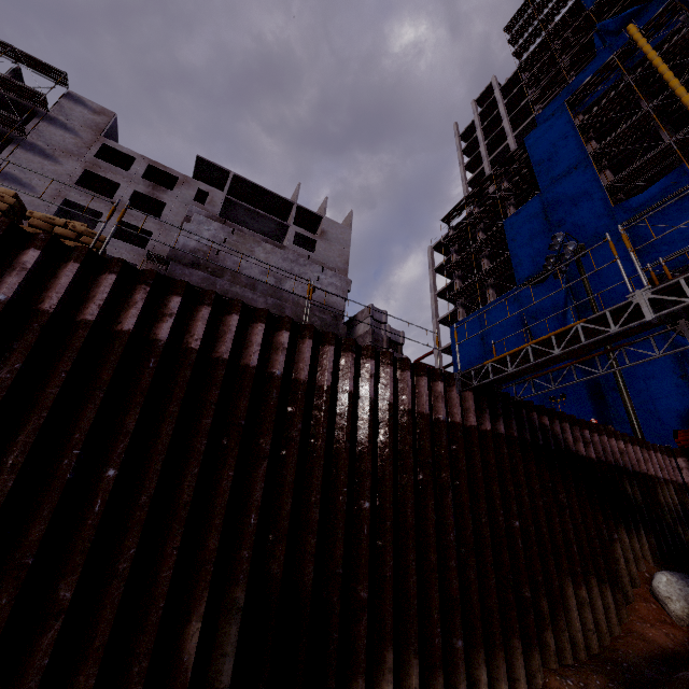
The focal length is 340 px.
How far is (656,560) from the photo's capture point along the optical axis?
32.5 feet

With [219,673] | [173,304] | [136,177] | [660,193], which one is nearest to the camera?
[219,673]

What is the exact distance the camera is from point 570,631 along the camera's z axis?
7414 millimetres

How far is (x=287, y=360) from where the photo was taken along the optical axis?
660cm

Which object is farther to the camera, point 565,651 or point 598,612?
point 598,612

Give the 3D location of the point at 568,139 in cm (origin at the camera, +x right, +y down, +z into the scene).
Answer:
(1919, -1753, 2945)

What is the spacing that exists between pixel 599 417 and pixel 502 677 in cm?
1985

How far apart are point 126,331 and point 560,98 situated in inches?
1934

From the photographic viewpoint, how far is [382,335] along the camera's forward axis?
8.74 m

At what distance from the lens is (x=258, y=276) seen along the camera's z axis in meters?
7.80

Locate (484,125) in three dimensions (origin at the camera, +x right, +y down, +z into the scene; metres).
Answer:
(21.13, -32.95, 51.81)

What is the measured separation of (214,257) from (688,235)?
26.8 metres

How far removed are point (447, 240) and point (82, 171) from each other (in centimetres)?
3755

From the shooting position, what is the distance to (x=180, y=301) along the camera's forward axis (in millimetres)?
5934

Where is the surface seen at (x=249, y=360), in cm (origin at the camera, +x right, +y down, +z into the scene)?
(-170, 28, 616)

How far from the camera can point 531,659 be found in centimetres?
662

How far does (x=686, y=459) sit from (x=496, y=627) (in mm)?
11763

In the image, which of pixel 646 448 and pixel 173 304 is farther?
pixel 646 448

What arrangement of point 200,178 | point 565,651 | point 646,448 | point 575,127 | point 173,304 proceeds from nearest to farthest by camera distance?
1. point 173,304
2. point 565,651
3. point 646,448
4. point 575,127
5. point 200,178

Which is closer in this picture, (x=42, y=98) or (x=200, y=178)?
(x=42, y=98)

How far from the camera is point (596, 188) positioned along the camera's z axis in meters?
25.8

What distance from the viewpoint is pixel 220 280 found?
722 centimetres

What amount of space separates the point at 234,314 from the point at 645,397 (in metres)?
23.3
